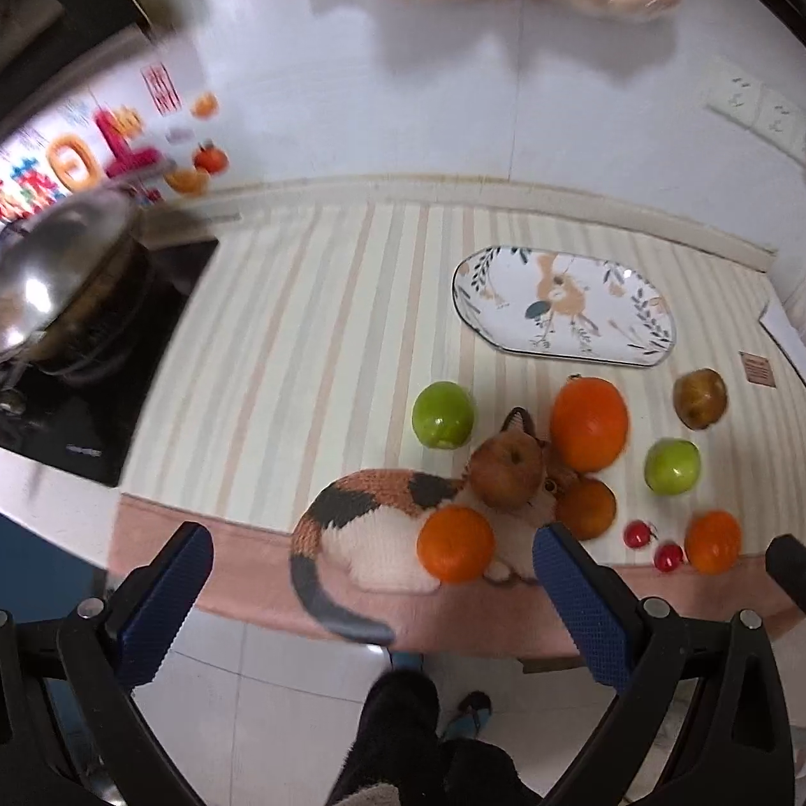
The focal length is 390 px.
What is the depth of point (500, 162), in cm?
43.5
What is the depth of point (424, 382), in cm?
38.0
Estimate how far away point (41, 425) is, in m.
0.423
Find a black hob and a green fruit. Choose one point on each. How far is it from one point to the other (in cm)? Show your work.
Black hob: at (75, 424), depth ~ 41.4 cm
Green fruit: at (444, 410), depth ~ 31.5 cm
Gap in the image plane ~ 45.4 cm
Depth gap = 41.4 - 31.5 = 9.9 cm
Total distance = sqrt(gap in the image plane**2 + depth gap**2) = sqrt(45.4**2 + 9.9**2) = 46.5 cm
